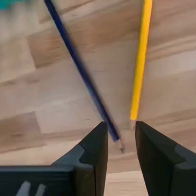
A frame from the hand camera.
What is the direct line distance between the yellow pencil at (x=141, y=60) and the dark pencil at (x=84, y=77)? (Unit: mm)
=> about 59 millimetres
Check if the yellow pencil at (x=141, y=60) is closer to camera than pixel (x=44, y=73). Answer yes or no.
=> yes
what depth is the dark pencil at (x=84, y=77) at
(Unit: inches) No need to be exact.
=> about 7 inches
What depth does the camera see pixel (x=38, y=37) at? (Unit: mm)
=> about 196 millimetres
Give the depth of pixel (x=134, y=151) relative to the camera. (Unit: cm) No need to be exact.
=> about 18 centimetres
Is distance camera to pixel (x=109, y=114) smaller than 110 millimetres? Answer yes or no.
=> no
